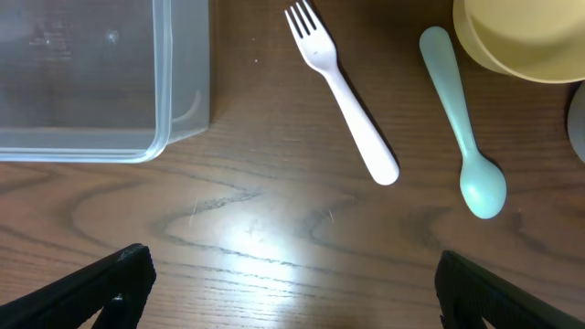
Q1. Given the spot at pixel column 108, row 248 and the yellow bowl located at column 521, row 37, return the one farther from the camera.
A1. the spot at pixel column 108, row 248

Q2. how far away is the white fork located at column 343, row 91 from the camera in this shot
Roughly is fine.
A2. 0.24 m

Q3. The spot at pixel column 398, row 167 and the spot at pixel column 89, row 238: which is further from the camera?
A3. the spot at pixel column 89, row 238

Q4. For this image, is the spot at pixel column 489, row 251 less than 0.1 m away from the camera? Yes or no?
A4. no

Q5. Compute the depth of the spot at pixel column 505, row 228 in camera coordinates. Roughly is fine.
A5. 0.25 m

